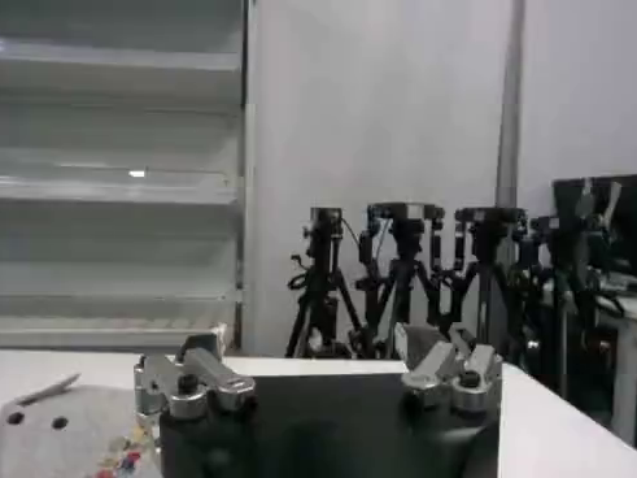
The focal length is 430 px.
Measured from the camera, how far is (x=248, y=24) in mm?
1393

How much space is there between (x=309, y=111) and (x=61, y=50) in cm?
87.2

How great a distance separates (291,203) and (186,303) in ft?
1.827

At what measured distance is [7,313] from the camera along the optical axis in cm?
117.4

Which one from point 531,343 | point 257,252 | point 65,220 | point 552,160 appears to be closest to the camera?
point 531,343

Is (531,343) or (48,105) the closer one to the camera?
(531,343)

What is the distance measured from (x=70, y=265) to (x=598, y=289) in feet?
5.371

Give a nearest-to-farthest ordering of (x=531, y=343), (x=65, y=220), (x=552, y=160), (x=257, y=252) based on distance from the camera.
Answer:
(x=531, y=343)
(x=65, y=220)
(x=257, y=252)
(x=552, y=160)

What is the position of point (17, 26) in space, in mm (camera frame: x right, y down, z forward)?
(-981, -690, 1367)

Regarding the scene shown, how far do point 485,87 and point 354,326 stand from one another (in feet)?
3.919

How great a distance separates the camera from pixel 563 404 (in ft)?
1.915

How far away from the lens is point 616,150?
1890 mm

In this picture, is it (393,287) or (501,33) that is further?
(501,33)

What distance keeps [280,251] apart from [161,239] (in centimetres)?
45.2

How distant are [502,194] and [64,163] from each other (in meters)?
1.676

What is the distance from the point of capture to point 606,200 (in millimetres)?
1536

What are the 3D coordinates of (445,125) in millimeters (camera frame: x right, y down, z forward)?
(523, -467, 1798)

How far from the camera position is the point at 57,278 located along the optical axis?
1381mm

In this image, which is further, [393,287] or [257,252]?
[257,252]

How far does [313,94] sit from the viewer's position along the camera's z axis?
170.1 cm

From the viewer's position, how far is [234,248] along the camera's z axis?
1.455 meters

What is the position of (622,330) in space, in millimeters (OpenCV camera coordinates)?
(908, 274, 1299)

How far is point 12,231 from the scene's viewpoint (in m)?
1.357
